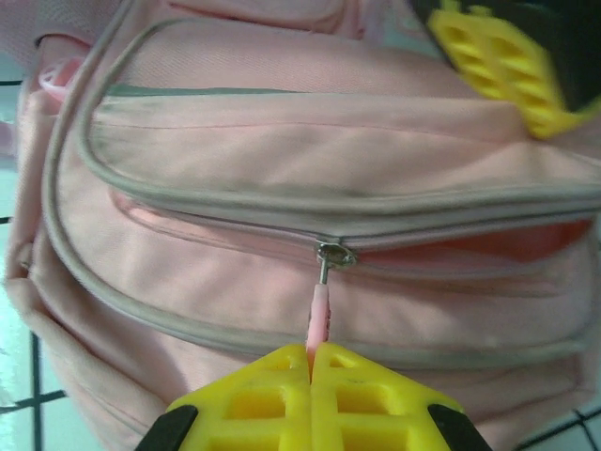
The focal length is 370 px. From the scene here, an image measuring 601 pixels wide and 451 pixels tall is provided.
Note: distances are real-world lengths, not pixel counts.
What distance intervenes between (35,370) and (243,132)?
6.46 inches

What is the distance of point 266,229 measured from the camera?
11.7 centimetres

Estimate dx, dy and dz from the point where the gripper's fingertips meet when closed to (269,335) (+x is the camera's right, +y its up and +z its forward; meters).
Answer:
(-0.012, 0.001, 0.023)

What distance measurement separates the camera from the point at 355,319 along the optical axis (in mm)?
121

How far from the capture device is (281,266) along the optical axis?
0.125 m

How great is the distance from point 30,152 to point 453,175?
172 mm

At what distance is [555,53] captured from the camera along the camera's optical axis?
80 millimetres

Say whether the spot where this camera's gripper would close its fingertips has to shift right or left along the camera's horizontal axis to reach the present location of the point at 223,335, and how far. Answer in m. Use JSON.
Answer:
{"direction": "left", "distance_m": 0.026}

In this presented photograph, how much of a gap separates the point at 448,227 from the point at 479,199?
0.037ft

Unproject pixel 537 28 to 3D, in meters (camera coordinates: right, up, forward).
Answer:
(0.050, 0.043, 0.078)

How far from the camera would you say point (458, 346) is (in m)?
0.123

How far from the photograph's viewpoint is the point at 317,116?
0.395 ft

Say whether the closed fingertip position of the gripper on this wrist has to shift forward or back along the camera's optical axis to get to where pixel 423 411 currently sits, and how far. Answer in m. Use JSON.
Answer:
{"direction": "back", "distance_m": 0.032}

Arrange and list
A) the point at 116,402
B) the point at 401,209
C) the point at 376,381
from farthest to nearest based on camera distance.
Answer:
the point at 116,402
the point at 401,209
the point at 376,381

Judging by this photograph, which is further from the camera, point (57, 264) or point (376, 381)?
point (57, 264)

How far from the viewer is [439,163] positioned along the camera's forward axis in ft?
0.375

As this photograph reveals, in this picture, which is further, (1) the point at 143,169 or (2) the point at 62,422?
(2) the point at 62,422

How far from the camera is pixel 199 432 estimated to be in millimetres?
57

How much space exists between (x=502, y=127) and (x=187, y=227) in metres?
0.109

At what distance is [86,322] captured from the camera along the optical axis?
0.134 metres

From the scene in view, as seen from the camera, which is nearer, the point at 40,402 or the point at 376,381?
the point at 376,381

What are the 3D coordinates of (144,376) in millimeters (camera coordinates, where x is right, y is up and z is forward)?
(-56, -53, 132)

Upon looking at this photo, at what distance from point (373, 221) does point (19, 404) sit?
19.1 cm

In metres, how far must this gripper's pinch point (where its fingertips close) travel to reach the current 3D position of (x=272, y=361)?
0.016

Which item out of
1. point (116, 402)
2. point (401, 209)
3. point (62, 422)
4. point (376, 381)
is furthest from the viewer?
point (62, 422)

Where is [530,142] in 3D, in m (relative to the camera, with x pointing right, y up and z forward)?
(0.074, 0.028, 0.118)
